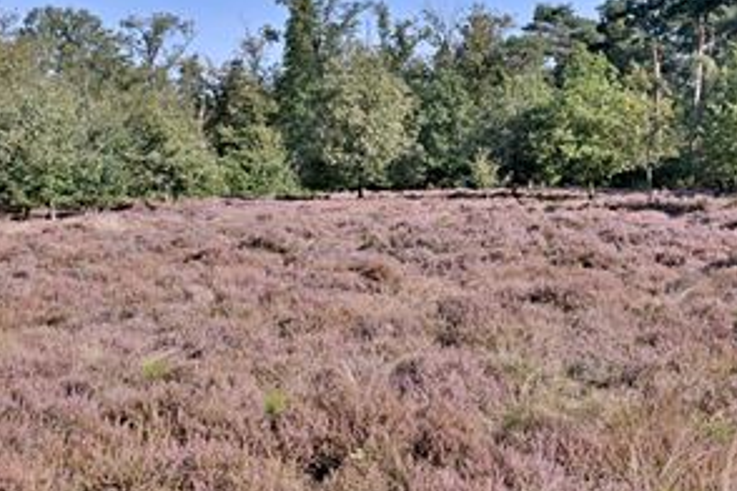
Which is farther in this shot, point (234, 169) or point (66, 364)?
point (234, 169)

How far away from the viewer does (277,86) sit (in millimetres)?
56348

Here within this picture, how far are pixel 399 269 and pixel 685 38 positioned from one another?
46.0 metres

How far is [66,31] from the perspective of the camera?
241 ft

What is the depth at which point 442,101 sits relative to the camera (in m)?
45.6

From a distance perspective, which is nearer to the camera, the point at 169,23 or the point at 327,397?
the point at 327,397

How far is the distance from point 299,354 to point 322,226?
11.3 m

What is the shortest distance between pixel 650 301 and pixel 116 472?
6248 mm

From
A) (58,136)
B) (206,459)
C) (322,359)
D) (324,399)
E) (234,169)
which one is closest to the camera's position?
(206,459)

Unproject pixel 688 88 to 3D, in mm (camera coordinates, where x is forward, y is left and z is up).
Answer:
(47070, -23092, 11304)

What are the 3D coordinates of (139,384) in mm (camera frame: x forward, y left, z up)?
(6001, 1752, -1035)

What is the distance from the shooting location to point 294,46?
174 ft

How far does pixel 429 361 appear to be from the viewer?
6.07 m

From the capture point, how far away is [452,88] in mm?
46185

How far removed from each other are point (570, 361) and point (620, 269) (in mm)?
4744

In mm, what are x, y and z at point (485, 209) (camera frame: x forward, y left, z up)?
(21993, -3815, 1262)

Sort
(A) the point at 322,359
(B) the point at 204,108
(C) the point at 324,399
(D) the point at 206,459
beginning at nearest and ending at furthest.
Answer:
(D) the point at 206,459
(C) the point at 324,399
(A) the point at 322,359
(B) the point at 204,108

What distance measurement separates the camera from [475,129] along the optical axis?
137ft

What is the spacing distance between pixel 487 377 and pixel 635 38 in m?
49.2

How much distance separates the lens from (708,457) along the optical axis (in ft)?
13.6

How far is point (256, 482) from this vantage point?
403 centimetres

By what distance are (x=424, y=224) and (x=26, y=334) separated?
33.7 feet

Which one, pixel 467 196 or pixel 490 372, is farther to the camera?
pixel 467 196
